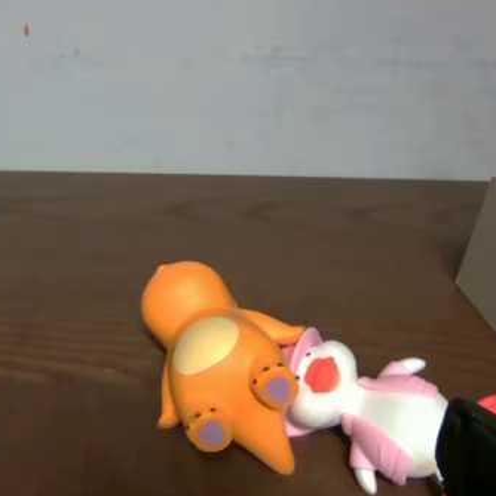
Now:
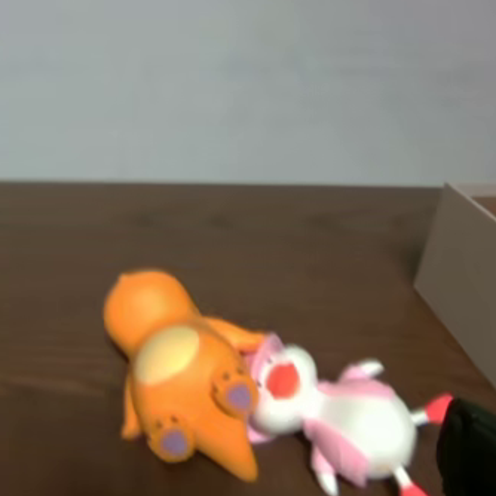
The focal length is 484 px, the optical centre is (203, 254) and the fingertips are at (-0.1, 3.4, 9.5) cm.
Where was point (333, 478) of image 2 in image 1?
[372, 475]
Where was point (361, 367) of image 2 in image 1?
[403, 363]
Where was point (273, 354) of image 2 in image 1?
[312, 347]
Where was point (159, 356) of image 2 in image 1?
[197, 347]
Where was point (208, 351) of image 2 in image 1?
[247, 343]
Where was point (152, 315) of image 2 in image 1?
[190, 306]
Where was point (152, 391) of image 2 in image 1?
[190, 381]
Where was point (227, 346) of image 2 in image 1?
[266, 339]
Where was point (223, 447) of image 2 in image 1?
[261, 439]
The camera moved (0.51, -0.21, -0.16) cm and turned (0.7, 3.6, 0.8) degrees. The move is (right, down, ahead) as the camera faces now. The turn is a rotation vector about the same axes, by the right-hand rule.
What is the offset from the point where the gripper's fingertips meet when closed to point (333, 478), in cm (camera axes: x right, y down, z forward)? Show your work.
In image 1: (372, 475)
Lens distortion: small
Without the rotation = (372, 475) rotated by (-0.7, -3.6, -0.8) degrees = (342, 476)
Disparity in x = 342 - 333 = 9 px, too small to triangulate
Depth by eye ~ 26.0 cm
Right of the camera ~ 7.0 cm
Down from the camera ~ 12.2 cm
From the fingertips = (right, down, depth) - fingertips = (7.0, 12.2, 26.0) - (-0.1, 3.4, 9.5) = (7.1, 8.8, 16.5) cm
If I closed now, would that point be between the fingertips? no
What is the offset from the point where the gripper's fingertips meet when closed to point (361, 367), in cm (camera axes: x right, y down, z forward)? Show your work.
In image 1: (403, 363)
Lens distortion: small
Without the rotation = (403, 363) rotated by (-0.7, -3.6, -0.8) degrees = (370, 364)
Disparity in x = 370 - 361 = 9 px, too small to triangulate
Depth by eye ~ 28.5 cm
Right of the camera = (x - centre x) * depth / focal length = (361 - 203) * 28.5 / 484 = 9.3 cm
Down from the camera = (y - centre y) * depth / focal length = (367 - 254) * 28.5 / 484 = 6.7 cm
From the fingertips = (right, down, depth) - fingertips = (9.3, 6.7, 28.5) - (-0.1, 3.4, 9.5) = (9.4, 3.3, 19.0) cm
If I closed now, would that point be between the fingertips? no
